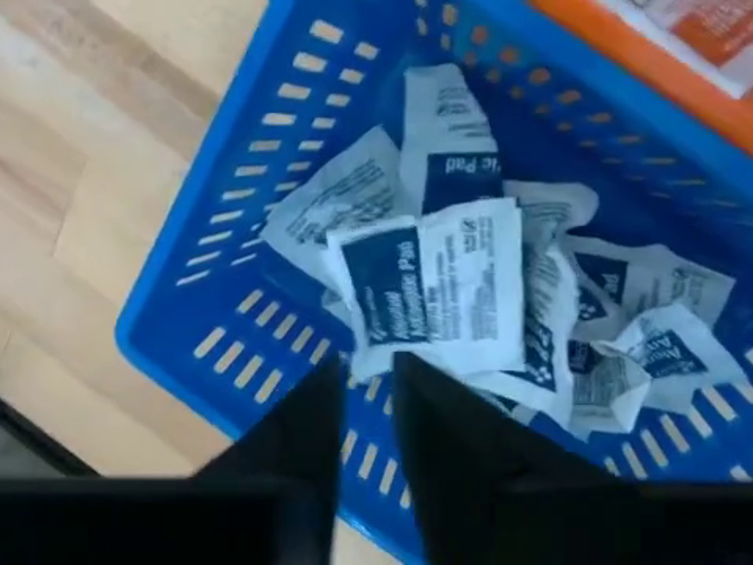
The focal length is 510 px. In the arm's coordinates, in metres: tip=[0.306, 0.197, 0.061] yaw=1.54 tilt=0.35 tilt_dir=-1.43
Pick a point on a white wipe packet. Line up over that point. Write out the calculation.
White wipe packet: pixel (429, 295)
Where the gripper would land: (390, 321)
Offset right in the picture: about 0.009 m
Offset up in the picture: about 0.008 m
Picture right, in the arm's axes = (cos(yaw), sin(yaw)) = (cos(1.54), sin(1.54)) = (0.031, 1.000)
Picture up, in the arm's axes = (-sin(yaw), cos(yaw)) = (-1.000, 0.031)
Move = offset right * picture right + offset up * picture up = 0.009 * (0.031, 1.000) + 0.008 * (-1.000, 0.031) = (-0.008, 0.009) m
New position = tip + move = (0.306, 0.197) + (-0.008, 0.009) = (0.298, 0.206) m
Length of the move = sqrt((-0.008)^2 + 0.009^2) = 0.012 m
Already lined up (within 0.02 m)? 0.012 < 0.02, so yes
